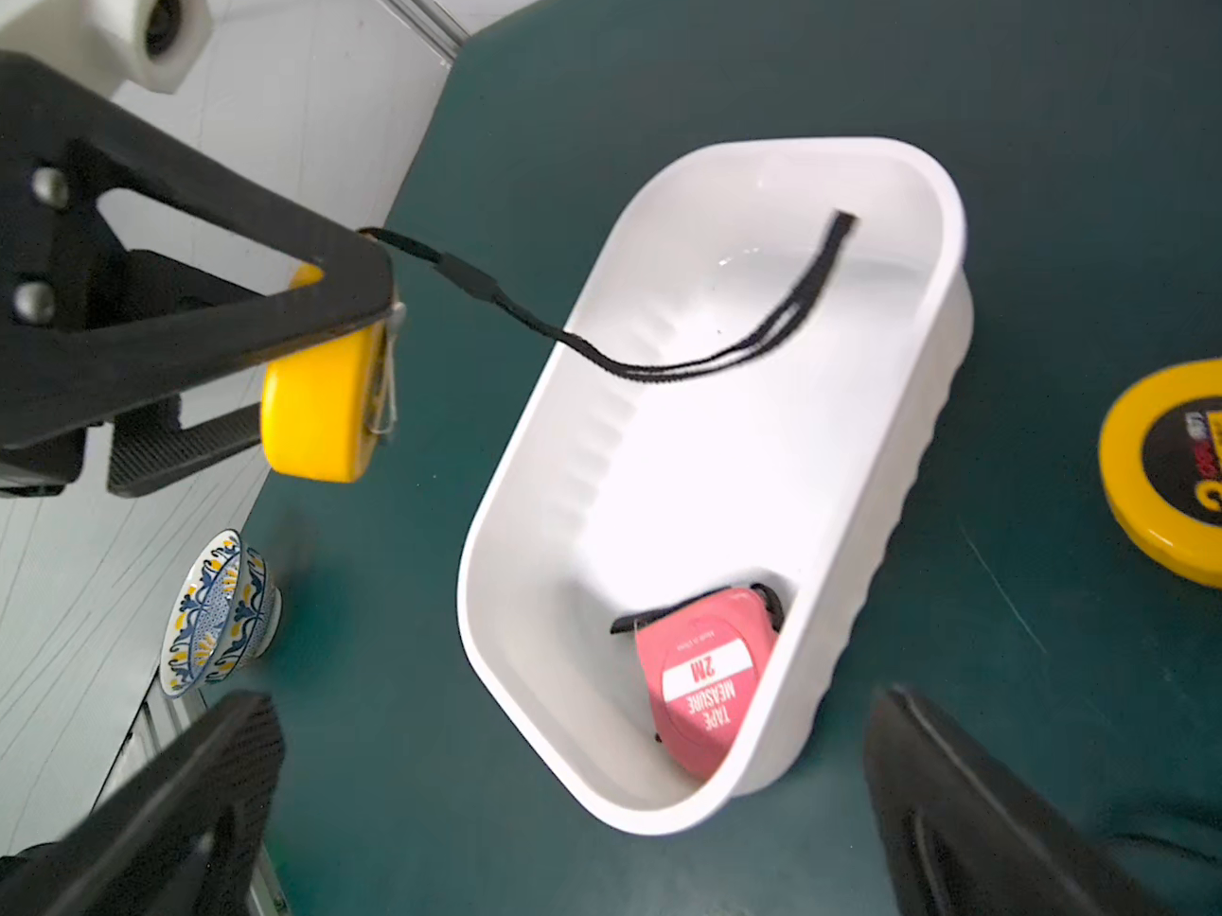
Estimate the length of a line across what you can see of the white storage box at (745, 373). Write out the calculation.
Actual size: about 24.7 cm
Opposite edges: (573, 793), (842, 139)
Size in the image = sqrt((842 - 573)^2 + (793 - 139)^2) = 707 px
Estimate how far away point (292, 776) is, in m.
0.43
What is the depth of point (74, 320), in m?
0.12
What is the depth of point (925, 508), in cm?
24.2
